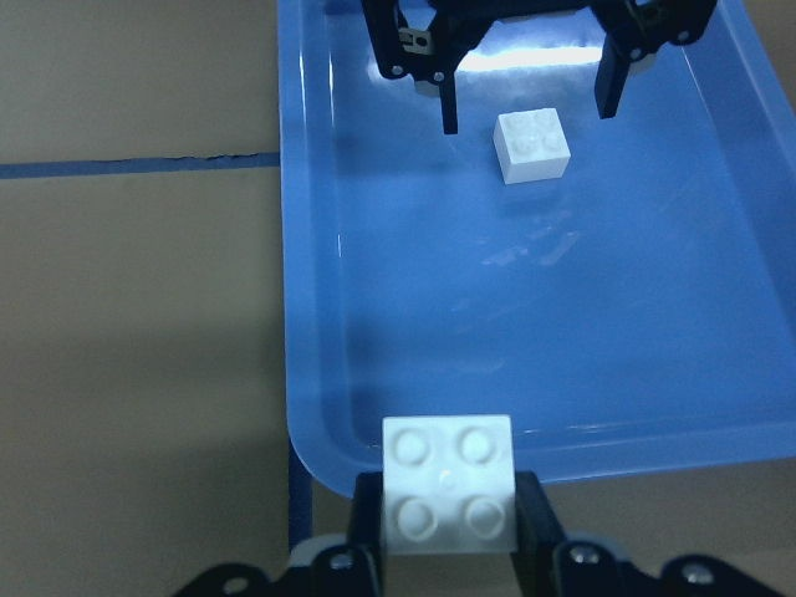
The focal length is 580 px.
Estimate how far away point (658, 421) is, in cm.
26.4
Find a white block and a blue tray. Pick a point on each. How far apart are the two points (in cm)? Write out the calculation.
White block: pixel (449, 465), depth ≈ 13.4 cm
Blue tray: pixel (610, 305), depth ≈ 28.7 cm
Offset in the image plane ≈ 9.9 cm
Depth offset = 28.7 - 13.4 = 15.3 cm
Straight-line distance = sqrt(offset in the image plane^2 + depth offset^2) = sqrt(9.9^2 + 15.3^2) = 18.2 cm
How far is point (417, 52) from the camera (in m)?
0.249
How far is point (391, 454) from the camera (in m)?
0.135
